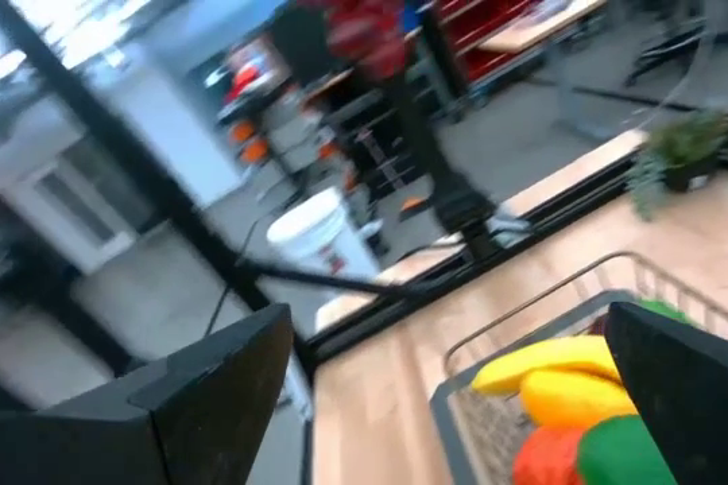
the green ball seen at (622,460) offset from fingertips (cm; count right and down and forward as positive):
11.3, 14.7, 9.4
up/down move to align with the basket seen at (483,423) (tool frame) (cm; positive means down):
31.8
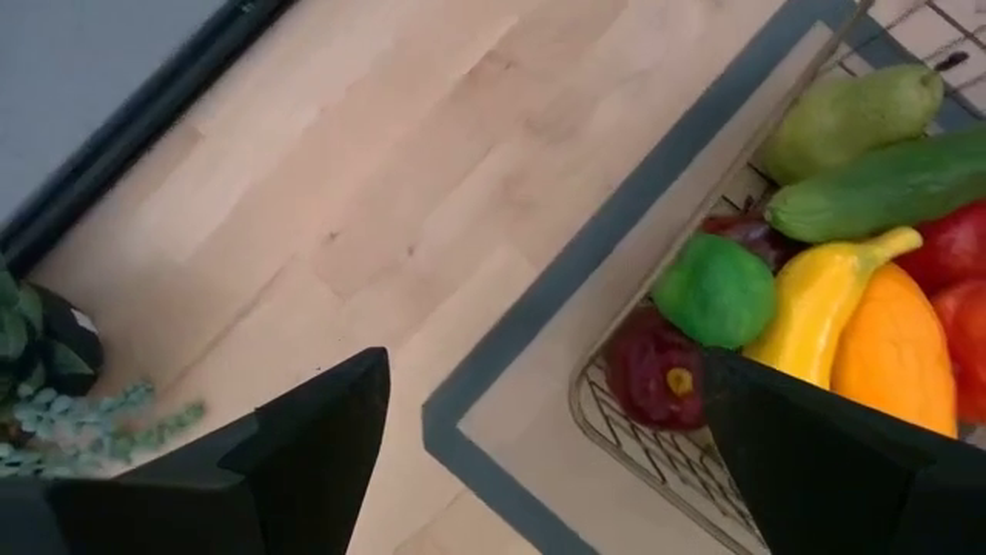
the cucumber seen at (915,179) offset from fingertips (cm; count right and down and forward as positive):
19.2, -2.1, 14.6
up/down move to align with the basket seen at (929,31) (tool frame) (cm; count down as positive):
-10.2
